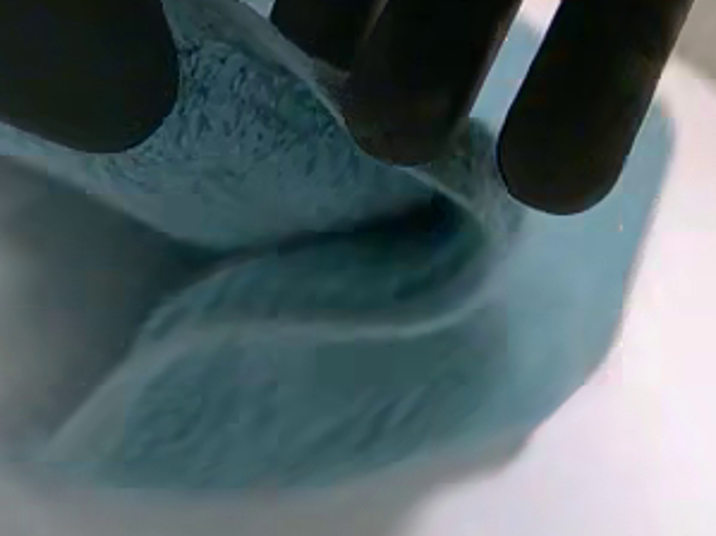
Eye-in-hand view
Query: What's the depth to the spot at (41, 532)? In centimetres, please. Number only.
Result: 14.6
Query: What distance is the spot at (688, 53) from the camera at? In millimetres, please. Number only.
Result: 577
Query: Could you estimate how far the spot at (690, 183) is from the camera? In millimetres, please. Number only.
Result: 422
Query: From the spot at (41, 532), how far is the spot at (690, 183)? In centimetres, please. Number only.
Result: 34.6
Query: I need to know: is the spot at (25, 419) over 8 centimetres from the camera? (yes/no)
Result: yes
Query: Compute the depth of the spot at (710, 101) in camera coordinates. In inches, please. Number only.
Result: 21.2
